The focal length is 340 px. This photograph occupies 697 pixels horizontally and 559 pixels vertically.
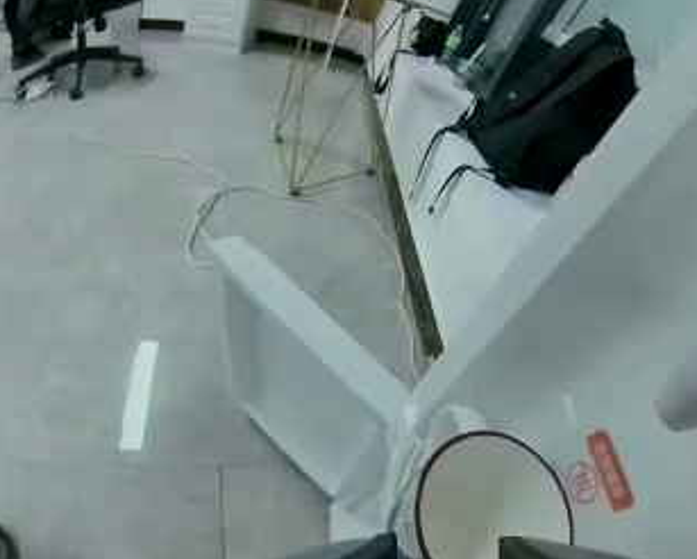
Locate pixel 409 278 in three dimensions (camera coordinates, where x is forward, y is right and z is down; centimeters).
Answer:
(112.6, 19.8, -0.7)

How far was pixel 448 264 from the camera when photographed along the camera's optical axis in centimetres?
89.9

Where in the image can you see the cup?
(491,519)

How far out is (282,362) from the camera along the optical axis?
1.542 ft

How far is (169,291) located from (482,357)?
870 mm

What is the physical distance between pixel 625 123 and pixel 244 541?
716mm

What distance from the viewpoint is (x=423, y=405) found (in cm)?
23.4

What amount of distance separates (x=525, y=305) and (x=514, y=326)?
1.4 cm

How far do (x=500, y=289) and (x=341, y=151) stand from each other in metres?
1.648

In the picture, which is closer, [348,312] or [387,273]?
[348,312]

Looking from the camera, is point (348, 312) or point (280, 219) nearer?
point (348, 312)

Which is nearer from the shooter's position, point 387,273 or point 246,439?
point 246,439

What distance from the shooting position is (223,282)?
43.4 centimetres

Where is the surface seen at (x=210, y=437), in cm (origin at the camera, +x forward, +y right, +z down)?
(63.2, -28.5, 29.3)

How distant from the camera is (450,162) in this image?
0.981 meters

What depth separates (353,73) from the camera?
2875 millimetres

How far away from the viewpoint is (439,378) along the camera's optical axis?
22.1 centimetres

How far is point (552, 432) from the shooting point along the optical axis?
14.5 centimetres
